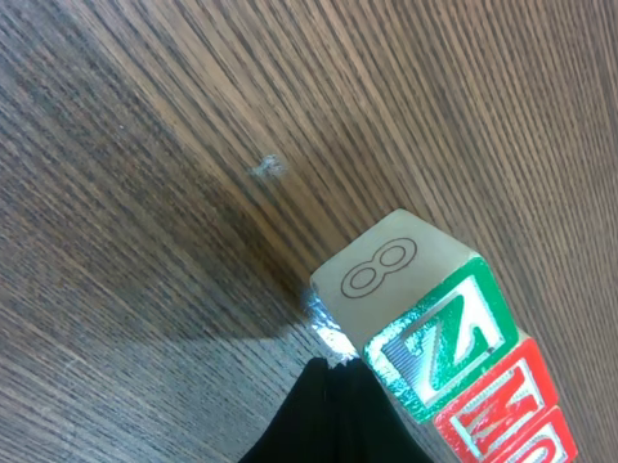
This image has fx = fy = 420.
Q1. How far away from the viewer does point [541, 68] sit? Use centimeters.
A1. approx. 10.4 centimeters

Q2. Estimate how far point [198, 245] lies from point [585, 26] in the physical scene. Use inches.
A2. approx. 4.5 inches

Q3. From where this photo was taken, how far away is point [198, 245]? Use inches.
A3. approx. 3.6 inches

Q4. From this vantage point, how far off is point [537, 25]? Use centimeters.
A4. approx. 10.0 centimeters

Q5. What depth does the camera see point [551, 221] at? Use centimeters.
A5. approx. 12.4 centimeters

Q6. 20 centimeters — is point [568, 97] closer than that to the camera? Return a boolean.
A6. true

